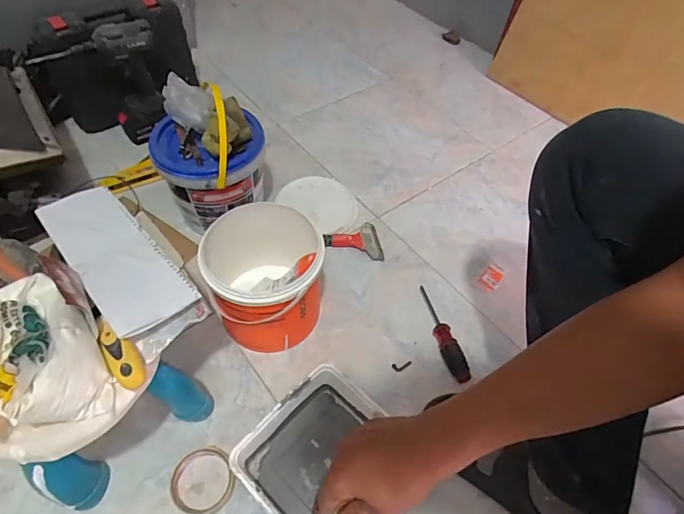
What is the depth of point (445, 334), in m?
0.749
